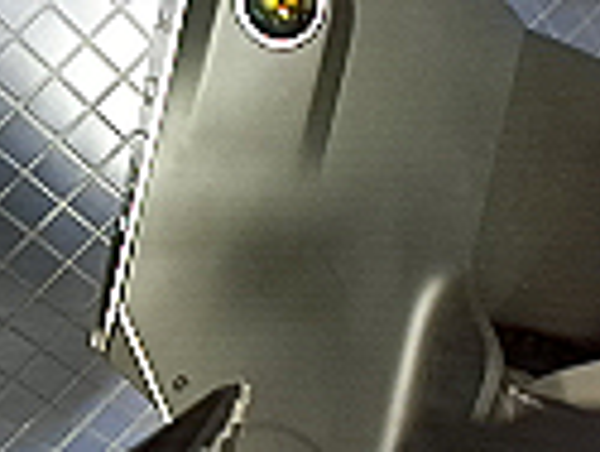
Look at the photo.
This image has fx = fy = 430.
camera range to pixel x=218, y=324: 10.0 inches.
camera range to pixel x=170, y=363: 9.7 inches.
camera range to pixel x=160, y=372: 9.6 inches.
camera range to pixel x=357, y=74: 10.8 inches.
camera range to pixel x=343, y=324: 10.9 inches.
